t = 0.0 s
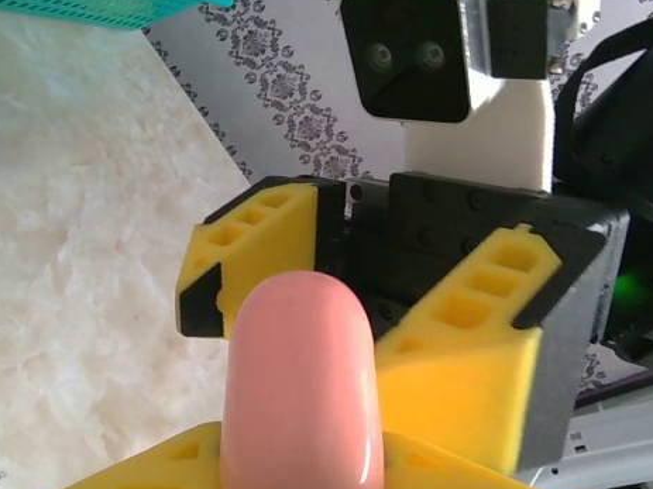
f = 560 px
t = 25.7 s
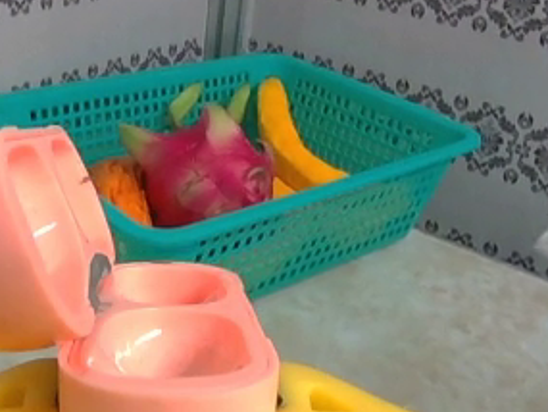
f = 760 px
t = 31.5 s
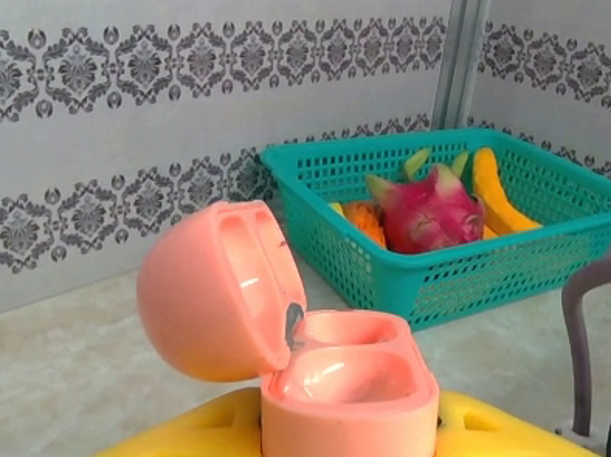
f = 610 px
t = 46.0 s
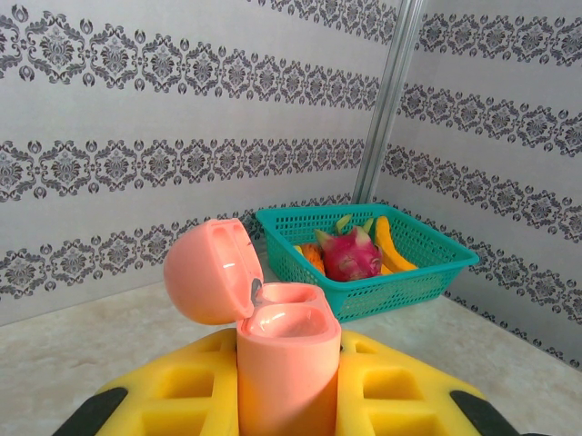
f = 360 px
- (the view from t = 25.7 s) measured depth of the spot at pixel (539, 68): 692mm
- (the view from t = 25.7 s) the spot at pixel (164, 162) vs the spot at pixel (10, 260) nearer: the spot at pixel (10, 260)
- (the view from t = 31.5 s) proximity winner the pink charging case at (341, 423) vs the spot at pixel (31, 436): the pink charging case at (341, 423)
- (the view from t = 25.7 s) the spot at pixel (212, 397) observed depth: 65mm
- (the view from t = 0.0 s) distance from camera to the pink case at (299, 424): 64mm
